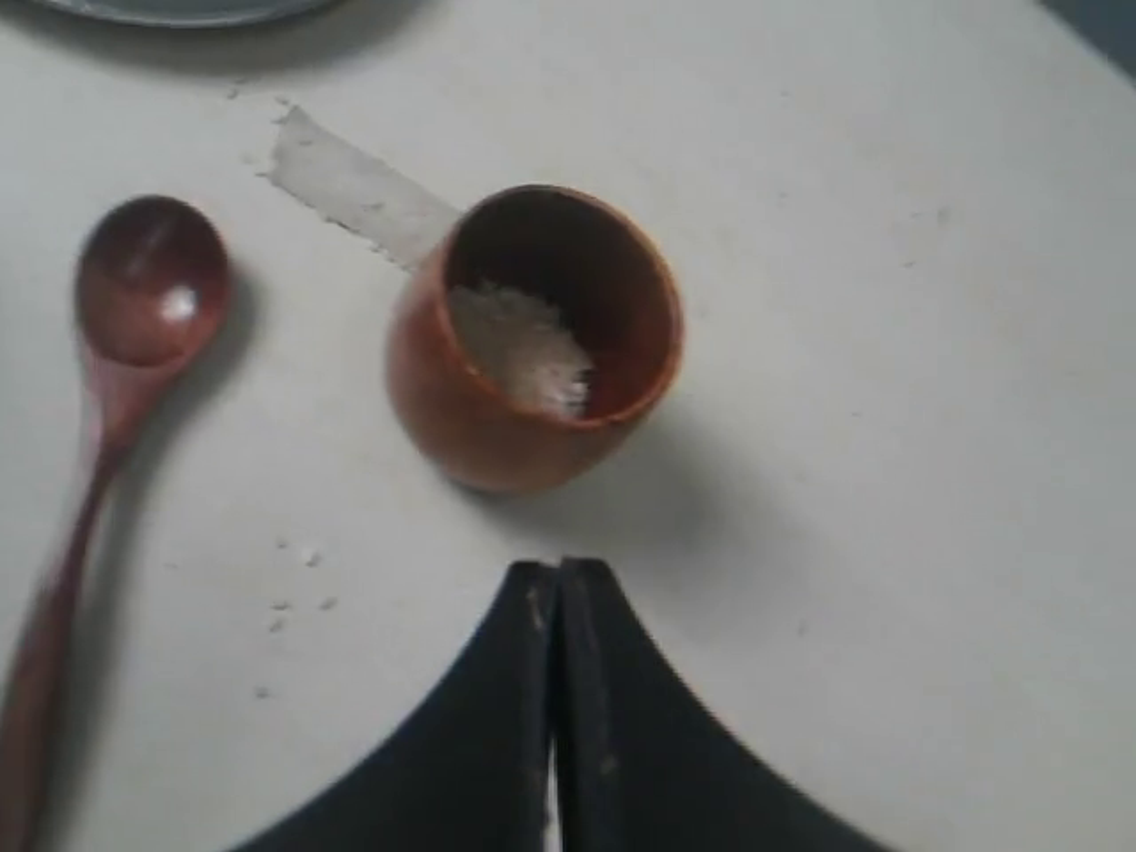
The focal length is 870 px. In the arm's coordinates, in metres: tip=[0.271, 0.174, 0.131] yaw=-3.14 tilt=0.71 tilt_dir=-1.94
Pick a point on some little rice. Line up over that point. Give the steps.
Little rice: at (519, 347)
Where the gripper would land: (399, 638)
Error right in the image: about 0.027 m
Error up in the image: about 0.086 m
Image right, in the arm's axes = (cos(yaw), sin(yaw)) = (cos(-3.14), sin(-3.14)) = (-1.000, -0.002)
Image up, in the arm's axes = (-sin(yaw), cos(yaw)) = (0.002, -1.000)
Move = error right * image right + error up * image up = 0.027 * (-1.000, -0.002) + 0.086 * (0.002, -1.000) = (-0.027, -0.086) m
Target = tip + move = (0.271, 0.174) + (-0.027, -0.086) = (0.244, 0.088) m
Length of the move = sqrt((-0.027)^2 + (-0.086)^2) = 0.090 m
Lined up before moving (within 0.02 m)? 0.090 >= 0.02, so no
